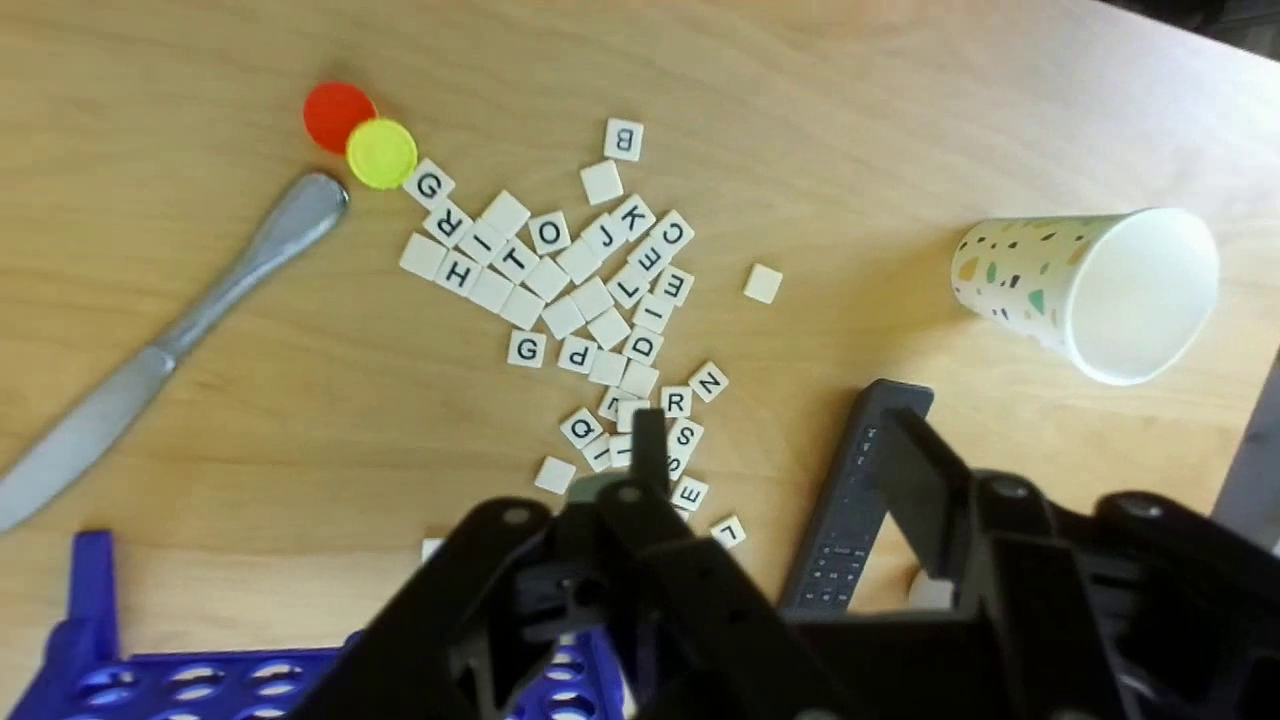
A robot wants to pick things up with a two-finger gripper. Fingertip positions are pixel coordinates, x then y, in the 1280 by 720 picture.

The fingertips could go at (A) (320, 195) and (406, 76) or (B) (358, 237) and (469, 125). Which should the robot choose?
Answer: A

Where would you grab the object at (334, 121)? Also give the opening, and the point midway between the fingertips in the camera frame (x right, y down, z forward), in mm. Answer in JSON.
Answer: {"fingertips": [[328, 178], [400, 93]], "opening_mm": 54, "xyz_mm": [-136, -111, 355]}

